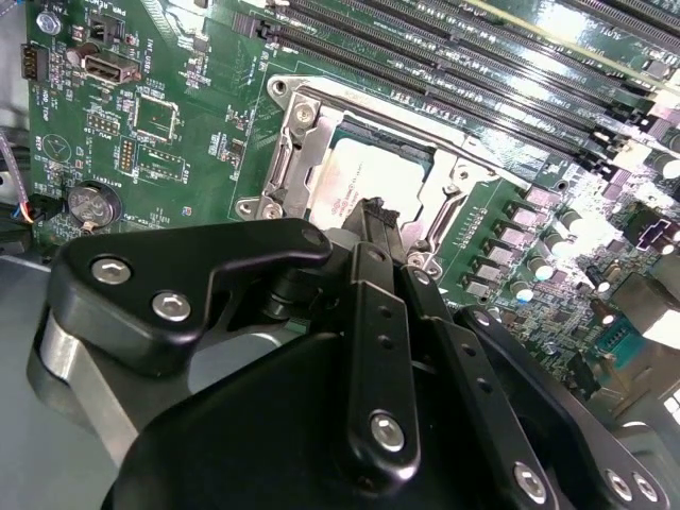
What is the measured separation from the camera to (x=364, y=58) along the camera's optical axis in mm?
155

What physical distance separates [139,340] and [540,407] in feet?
0.284

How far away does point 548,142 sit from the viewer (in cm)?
16.9

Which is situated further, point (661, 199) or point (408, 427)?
point (661, 199)

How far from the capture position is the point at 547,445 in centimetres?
9.2

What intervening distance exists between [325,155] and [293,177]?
0.017 m

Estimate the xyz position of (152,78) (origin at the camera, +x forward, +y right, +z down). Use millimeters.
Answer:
(164, -73, -69)

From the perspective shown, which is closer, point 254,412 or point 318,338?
point 254,412

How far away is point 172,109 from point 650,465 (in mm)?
250

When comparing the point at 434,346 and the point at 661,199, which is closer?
the point at 434,346

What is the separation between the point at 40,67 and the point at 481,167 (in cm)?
17.9

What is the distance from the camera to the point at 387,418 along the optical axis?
66 millimetres

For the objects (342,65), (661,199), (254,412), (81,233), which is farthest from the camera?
(81,233)

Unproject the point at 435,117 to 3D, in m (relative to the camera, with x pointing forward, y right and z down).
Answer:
(0.166, 0.038, -0.054)

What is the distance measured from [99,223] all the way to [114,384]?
15.1 centimetres

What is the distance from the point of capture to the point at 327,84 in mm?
161

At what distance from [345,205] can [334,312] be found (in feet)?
0.281

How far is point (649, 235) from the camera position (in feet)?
0.587

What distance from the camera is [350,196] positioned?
0.585ft

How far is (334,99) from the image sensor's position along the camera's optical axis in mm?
163

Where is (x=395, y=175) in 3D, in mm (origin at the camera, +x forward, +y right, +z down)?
(173, 23, -32)

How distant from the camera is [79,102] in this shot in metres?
0.171

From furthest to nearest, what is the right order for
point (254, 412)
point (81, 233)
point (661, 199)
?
point (81, 233)
point (661, 199)
point (254, 412)
